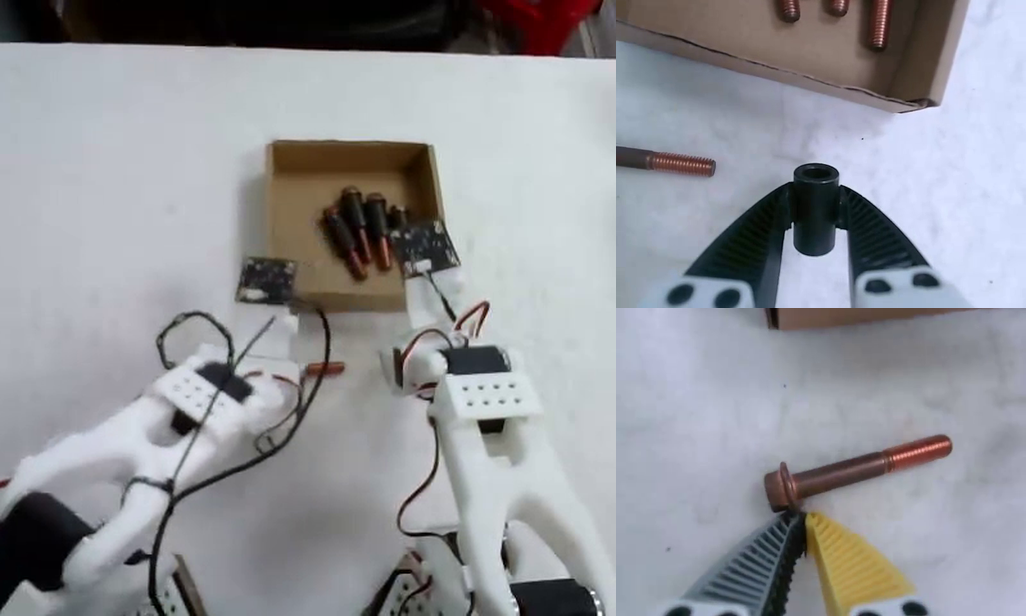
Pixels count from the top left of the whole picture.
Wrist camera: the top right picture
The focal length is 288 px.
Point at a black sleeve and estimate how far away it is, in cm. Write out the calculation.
Pixel: (815, 211)
Opposite edges: (812, 255), (817, 164)
Size in the image = √((817 - 812)² + (255 - 164)²) = 91 px
Physical size ≈ 4.1 cm
Distance = focal length × physical size / size in the image = 288 × 4.1 / 91 = 13.0 cm
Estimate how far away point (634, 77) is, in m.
0.146
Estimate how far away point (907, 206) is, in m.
0.156
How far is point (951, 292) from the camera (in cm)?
7.5
